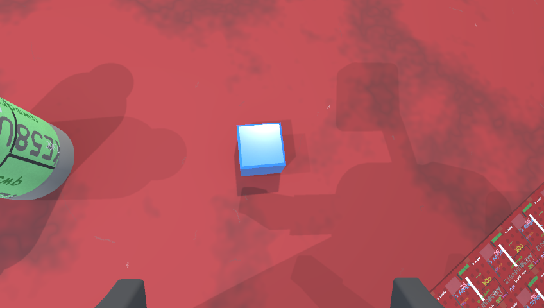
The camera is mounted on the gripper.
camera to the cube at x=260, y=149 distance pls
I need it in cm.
16.3 cm

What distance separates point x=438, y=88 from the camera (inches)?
8.5 in

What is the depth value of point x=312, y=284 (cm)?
17.3 cm

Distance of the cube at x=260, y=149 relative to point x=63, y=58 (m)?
0.154 m

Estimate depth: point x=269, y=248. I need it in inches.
6.9 in

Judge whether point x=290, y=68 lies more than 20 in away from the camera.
No

